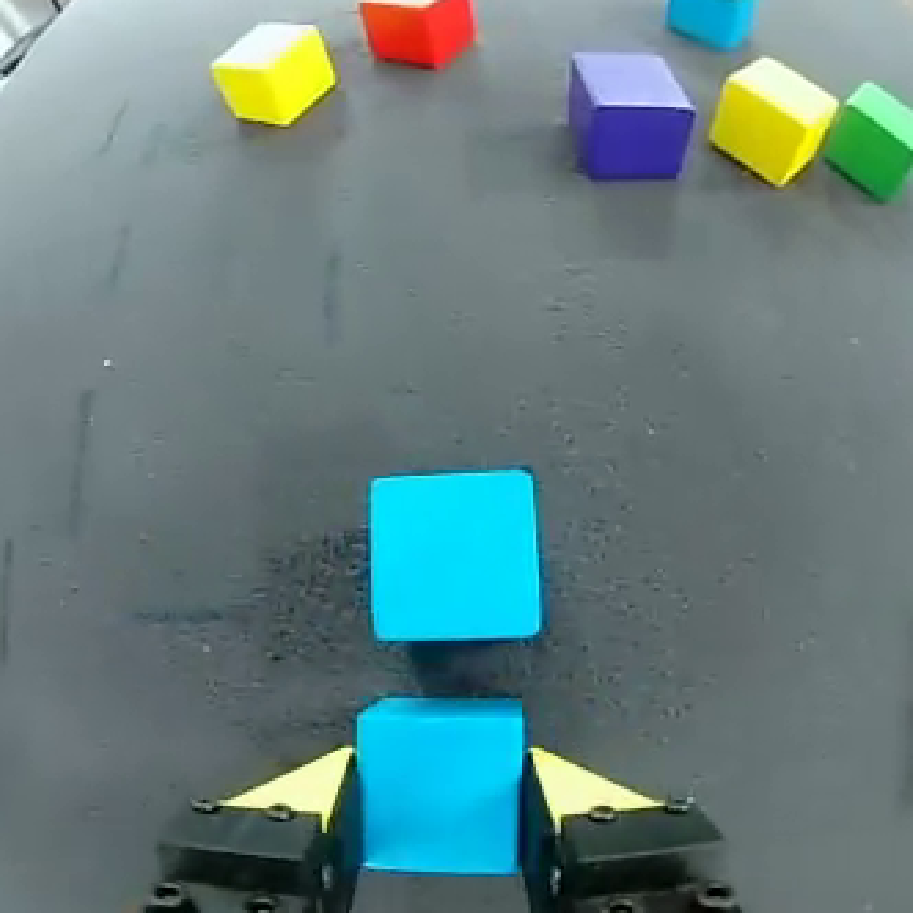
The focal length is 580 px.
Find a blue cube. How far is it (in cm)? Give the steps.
Position in the image: (452, 537)
Edges: (452, 475), (457, 640)
Apparent size = √((457 − 452)² + (640 − 475)²) = 165 px
True size ≈ 3.0 cm
Distance = focal length × true size ÷ apparent size = 580 × 3.0 ÷ 165 = 10.5 cm
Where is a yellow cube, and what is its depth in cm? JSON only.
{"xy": [771, 125], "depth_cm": 12.1}
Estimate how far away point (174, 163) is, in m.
0.176
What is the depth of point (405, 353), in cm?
14.6
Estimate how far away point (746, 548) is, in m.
0.125
